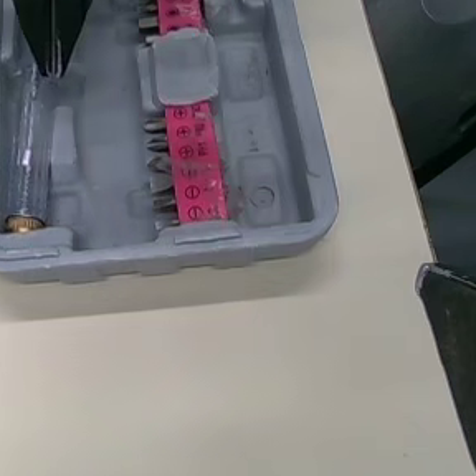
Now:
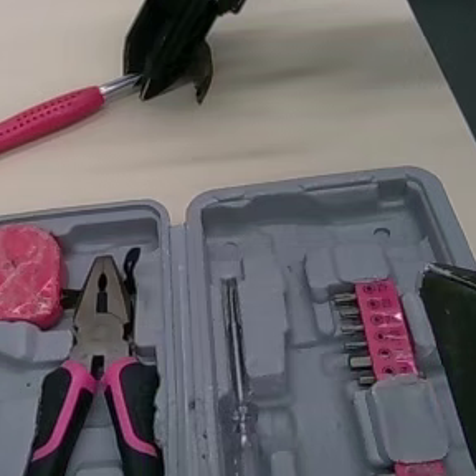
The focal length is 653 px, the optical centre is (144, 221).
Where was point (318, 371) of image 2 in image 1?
[109, 37]
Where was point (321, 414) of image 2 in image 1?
[107, 75]
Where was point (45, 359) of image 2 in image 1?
out of view
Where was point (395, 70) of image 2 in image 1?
out of view
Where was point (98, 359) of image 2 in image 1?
out of view
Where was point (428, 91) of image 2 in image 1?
out of view
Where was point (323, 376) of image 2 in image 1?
[113, 41]
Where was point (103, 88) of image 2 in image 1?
out of view
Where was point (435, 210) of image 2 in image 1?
out of view
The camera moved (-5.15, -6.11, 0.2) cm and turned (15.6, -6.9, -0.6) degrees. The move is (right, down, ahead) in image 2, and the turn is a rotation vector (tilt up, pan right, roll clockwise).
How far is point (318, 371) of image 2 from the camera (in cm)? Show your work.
Match in image 1: (109, 37)
Lens distortion: small
Without the rotation = (109, 37) rotated by (-15.6, 6.9, 0.6) degrees = (189, 220)
Parallax in y = 220 - 371 = -151 px
Pixels from centre = 220 - 221 = -1 px
Depth = (focal length × move down - pixels from centre × move ahead) / parallax = (653 × (-6.11) - (-1) × 0.2) / (-151) = (-3989.83 - (-0.2)) / (-151) = -3989.63 / (-151) = 26.4 cm
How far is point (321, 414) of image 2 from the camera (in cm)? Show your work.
Match in image 1: (107, 75)
Lens distortion: small
Without the rotation = (107, 75) rotated by (-15.6, 6.9, 0.6) degrees = (187, 255)
Parallax in y = 255 - 414 = -159 px
Pixels from centre = 255 - 221 = 34 px
Depth = (focal length × move down - pixels from centre × move ahead) / parallax = (653 × (-6.11) - 34 × 0.2) / (-159) = (-3989.83 - 6.8) / (-159) = -3996.63 / (-159) = 25.1 cm
